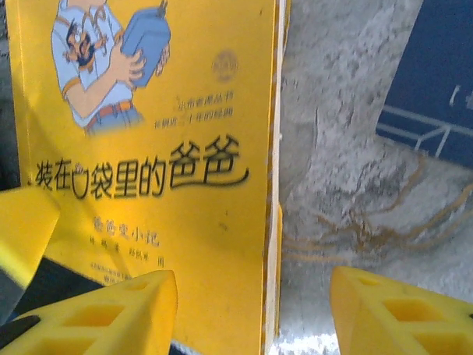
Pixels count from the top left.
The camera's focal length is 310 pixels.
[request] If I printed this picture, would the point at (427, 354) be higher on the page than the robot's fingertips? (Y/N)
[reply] N.
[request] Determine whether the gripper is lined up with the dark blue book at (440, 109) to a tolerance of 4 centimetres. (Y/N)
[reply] N.
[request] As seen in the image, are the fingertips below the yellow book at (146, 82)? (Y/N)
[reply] Y.
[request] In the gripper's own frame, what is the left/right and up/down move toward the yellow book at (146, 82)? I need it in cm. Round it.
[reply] Left: 4 centimetres, then up: 5 centimetres.
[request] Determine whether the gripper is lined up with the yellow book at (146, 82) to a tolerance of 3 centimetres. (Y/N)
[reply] N.
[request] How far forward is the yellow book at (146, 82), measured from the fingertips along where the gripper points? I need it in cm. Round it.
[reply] 5 centimetres.
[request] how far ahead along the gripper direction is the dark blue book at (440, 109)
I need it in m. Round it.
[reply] 0.02 metres.
